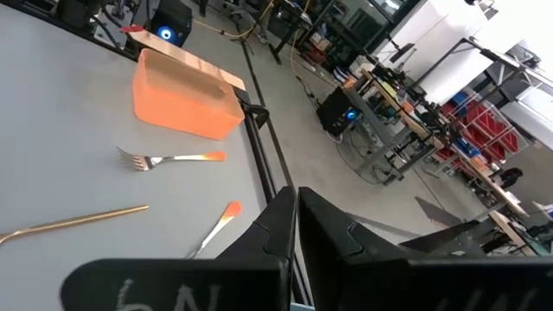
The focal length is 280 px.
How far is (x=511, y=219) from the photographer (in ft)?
7.546

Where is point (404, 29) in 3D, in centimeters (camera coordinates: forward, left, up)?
(447.4, -208.2, 197.4)

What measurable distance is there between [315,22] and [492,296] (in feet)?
17.564

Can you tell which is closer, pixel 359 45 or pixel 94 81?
pixel 94 81

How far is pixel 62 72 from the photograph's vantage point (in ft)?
1.389

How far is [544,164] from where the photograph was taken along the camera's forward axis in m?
4.637

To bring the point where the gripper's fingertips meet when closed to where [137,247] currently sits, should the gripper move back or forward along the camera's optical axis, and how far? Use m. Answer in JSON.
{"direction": "forward", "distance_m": 0.207}

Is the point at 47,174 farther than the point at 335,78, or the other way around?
the point at 335,78

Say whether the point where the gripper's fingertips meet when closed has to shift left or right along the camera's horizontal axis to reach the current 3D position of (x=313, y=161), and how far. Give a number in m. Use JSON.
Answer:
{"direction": "right", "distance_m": 0.364}

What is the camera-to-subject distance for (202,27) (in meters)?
3.550

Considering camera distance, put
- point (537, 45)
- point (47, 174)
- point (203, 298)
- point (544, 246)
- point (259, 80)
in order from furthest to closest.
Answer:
point (537, 45), point (259, 80), point (544, 246), point (47, 174), point (203, 298)

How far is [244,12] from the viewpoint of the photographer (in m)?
4.690

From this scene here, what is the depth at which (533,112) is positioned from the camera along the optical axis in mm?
4790

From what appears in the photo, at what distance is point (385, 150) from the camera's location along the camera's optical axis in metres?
3.188

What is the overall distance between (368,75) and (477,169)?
2780mm

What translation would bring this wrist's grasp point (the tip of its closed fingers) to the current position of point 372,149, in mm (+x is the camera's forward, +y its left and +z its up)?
(3564, -1268, 70)

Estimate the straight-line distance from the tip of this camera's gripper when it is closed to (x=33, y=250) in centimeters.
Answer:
28.4

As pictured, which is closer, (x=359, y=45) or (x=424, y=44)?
(x=424, y=44)

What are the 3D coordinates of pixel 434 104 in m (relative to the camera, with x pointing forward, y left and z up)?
(3.384, -1.929, 0.591)

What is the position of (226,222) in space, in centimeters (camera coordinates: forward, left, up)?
(42.2, 7.2, -10.4)

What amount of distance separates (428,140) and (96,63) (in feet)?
11.122

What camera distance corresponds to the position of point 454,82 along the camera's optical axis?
4.024 metres

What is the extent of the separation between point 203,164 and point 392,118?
11.352 feet

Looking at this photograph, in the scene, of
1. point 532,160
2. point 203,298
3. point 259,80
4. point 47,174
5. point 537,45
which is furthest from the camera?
point 532,160

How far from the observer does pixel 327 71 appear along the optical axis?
5677mm

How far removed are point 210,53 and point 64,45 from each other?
9.199 feet

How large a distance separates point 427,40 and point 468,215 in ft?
9.794
